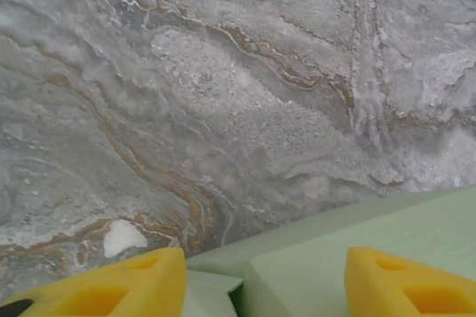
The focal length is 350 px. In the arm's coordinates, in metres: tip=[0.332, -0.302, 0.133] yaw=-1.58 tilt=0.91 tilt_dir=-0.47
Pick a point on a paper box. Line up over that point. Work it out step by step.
Paper box: at (399, 233)
Going straight down, the gripper lands at: (158, 262)
Gap right in the image ≈ 0.069 m
Gap up in the image ≈ 0.012 m
Image right, in the arm's axes = (cos(yaw), sin(yaw)) = (cos(-1.58), sin(-1.58)) = (-0.009, -1.000)
Image up, in the arm's axes = (-sin(yaw), cos(yaw)) = (1.000, -0.009)
Move = gap right * image right + gap up * image up = 0.069 * (-0.009, -1.000) + 0.012 * (1.000, -0.009) = (0.011, -0.069) m
New position = tip + move = (0.332, -0.302) + (0.011, -0.069) = (0.343, -0.371) m
Length of the move = sqrt(0.011^2 + (-0.069)^2) = 0.070 m
Lined up already (within 0.02 m)? 0.070 >= 0.02, so no
